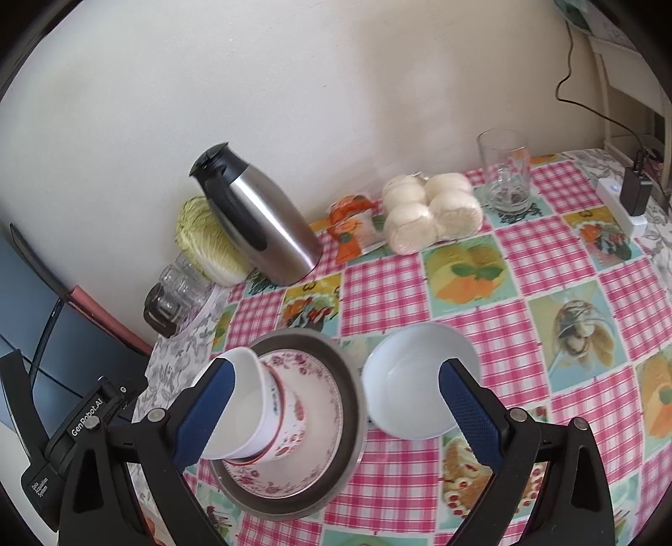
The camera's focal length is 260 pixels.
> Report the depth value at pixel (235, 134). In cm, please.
43.1
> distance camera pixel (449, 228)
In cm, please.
32.6
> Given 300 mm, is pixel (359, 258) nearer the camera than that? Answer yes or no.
No.
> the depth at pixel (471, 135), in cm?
39.8
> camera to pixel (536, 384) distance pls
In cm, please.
18.7
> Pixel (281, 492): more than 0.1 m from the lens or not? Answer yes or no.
Yes.
